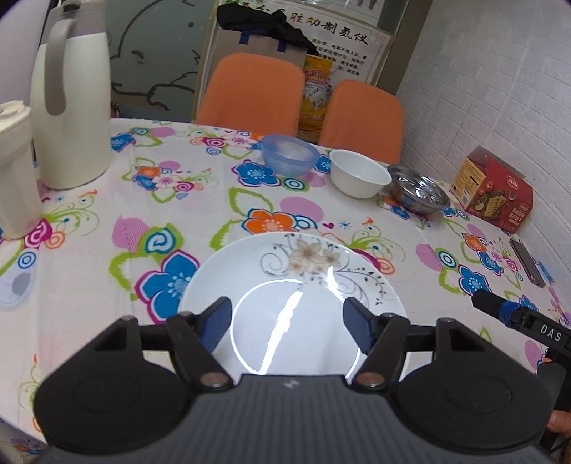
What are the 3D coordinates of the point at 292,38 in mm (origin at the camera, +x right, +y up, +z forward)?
(-9, 889, 942)

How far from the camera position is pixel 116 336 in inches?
2.94

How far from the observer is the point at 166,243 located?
258 mm

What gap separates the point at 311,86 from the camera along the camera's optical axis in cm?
117.6

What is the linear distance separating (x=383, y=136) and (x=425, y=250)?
2.582 ft

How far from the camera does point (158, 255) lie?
0.24 meters

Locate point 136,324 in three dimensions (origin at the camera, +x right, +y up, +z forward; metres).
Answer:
(-0.059, -0.032, 0.083)

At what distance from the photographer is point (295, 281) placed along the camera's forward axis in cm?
24.6

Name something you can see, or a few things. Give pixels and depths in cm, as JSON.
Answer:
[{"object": "white floral plate", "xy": [296, 286], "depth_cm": 24.4}, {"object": "tabletop", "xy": [89, 293], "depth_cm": 18.5}]

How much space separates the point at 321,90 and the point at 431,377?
4.564ft

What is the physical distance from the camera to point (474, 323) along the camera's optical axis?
290 mm

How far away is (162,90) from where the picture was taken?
1.21 metres

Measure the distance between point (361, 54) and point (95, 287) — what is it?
1524 millimetres

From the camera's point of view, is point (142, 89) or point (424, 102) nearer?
point (424, 102)

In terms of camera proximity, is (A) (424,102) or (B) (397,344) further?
(A) (424,102)

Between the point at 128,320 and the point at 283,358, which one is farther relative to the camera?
the point at 283,358

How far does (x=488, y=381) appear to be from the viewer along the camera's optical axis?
49 mm

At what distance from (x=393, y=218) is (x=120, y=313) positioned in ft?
1.35
